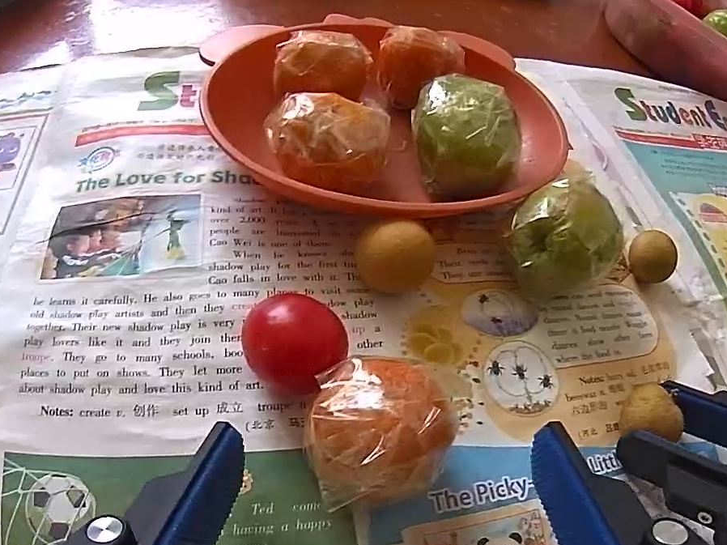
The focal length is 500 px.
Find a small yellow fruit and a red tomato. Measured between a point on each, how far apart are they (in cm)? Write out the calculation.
Small yellow fruit: pixel (396, 251), depth ≈ 15.6 cm
Red tomato: pixel (293, 338), depth ≈ 13.0 cm
Difference across the image ≈ 3.8 cm
Depth difference = 15.6 − 13.0 = 2.6 cm
Distance = √(difference across the image² + depth difference²) = √(3.8² + 2.6²) = 4.6 cm
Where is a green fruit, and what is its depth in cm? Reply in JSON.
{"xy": [724, 21], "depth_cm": 29.5}
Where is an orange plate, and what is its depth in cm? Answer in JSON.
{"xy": [239, 97], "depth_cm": 19.1}
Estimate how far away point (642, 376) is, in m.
0.176
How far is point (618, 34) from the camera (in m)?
0.362
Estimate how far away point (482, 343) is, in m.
0.169
